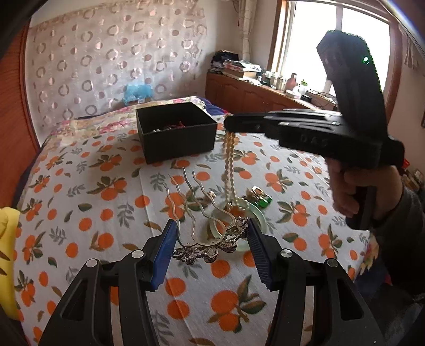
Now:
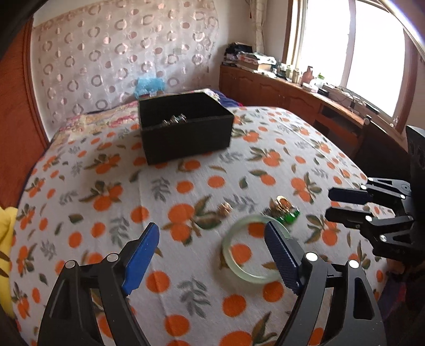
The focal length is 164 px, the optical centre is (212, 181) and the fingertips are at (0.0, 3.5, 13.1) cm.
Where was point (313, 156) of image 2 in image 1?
[287, 156]
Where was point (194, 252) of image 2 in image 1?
[187, 227]
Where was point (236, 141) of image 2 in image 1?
[219, 145]
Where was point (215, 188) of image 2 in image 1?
[201, 181]
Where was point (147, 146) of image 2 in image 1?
[146, 148]
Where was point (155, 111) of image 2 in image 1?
[151, 119]
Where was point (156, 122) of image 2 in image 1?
[154, 128]
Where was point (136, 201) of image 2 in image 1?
[139, 191]
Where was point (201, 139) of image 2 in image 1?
[190, 142]
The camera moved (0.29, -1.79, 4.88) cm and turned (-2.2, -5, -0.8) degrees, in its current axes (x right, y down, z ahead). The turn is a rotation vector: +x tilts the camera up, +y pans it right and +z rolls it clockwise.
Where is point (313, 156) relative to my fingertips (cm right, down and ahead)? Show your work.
In image 1: (287, 156)
Lens distortion: too large to triangulate
Depth by eye: about 26.5 cm
Right of the camera: about 19.2 cm
Down from the camera: about -4.6 cm
Offset = (right, down, depth) - fingertips = (19.2, -4.6, 26.5) - (0.0, 3.5, 13.1) = (19.2, -8.1, 13.4) cm
Would closing now pinch that exact spot? no
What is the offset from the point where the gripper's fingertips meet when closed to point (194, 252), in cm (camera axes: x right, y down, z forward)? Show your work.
In image 1: (187, 227)
Lens distortion: too large to triangulate
Depth by eye: about 13.9 cm
Right of the camera: about -1.6 cm
Down from the camera: about 6.5 cm
Offset = (right, down, depth) - fingertips = (-1.6, 6.5, 13.9) - (0.0, 3.5, 13.1) = (-1.6, 3.0, 0.8) cm
Would closing now pinch that exact spot? no
